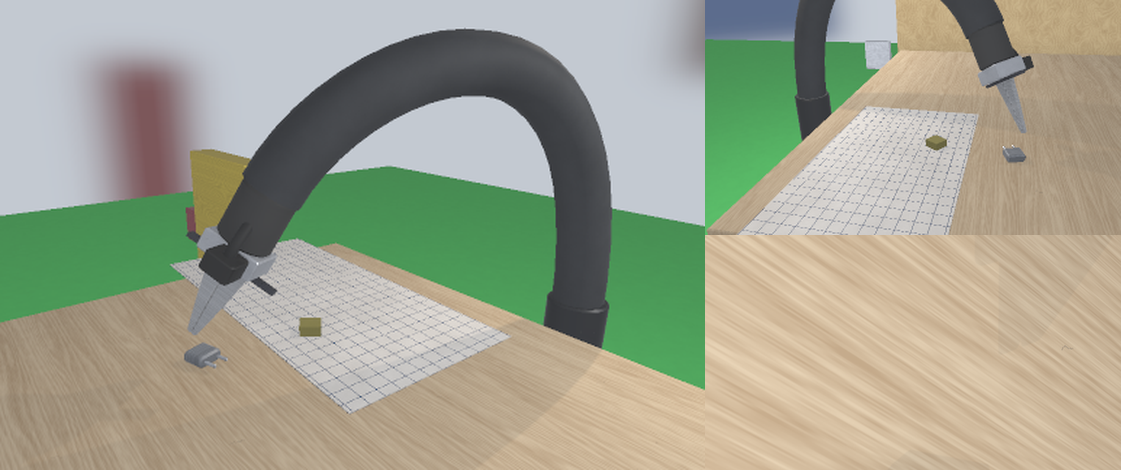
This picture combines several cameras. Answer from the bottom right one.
If you stretched a string from the surface at (970, 287) straight to the surface at (785, 309), how long would it be in cm? Say it as you would aloud.
Six centimetres
Is the surface at (970, 287) located more distant from the camera compared to the surface at (785, 309)?
Yes
Is it the surface at (924, 375) or the surface at (1120, 242) that's closer to the camera?
The surface at (924, 375)
What's the camera's distance to the surface at (861, 311) in cm? Say it as you would aloud.
Fifteen centimetres
How far is the surface at (861, 311) located from the surface at (858, 252) in cm? Say it as you would aloud.
Two centimetres
How far is the surface at (1014, 357) to the surface at (1120, 242) in cm? Say it as you would aloud.
Seven centimetres
Find the depth of the surface at (1014, 357). (Unit: cm) Say it as you would aloud.
Seventeen centimetres
What distance is the surface at (858, 252) from the camera at in cm? Say it as you would aloud.
Fifteen centimetres
